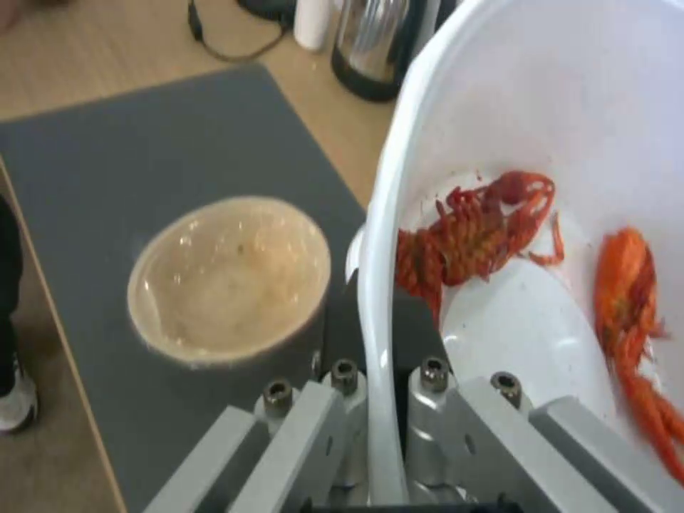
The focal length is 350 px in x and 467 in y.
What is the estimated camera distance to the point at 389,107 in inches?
27.99

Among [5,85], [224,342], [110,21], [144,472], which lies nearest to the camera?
[144,472]

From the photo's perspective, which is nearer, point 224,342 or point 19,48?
point 224,342

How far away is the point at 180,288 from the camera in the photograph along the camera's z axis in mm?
379

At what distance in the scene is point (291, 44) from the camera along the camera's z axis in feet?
2.311

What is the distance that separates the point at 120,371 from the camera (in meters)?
0.357

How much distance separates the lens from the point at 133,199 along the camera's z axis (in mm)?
448

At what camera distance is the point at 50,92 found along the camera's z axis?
1.591ft

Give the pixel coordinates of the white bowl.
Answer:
(571,107)

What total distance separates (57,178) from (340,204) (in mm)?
376

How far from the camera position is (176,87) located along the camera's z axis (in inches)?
21.95

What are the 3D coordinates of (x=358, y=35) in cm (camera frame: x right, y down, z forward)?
(2.6, -30.8, 63.3)

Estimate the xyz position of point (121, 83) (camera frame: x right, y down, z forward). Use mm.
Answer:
(-346, -205, 531)

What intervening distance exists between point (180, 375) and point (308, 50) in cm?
54.9

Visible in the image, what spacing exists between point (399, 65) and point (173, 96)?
405 mm

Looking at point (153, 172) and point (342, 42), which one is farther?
point (342, 42)

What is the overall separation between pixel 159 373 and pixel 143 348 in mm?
29

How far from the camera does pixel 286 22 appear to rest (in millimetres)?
727
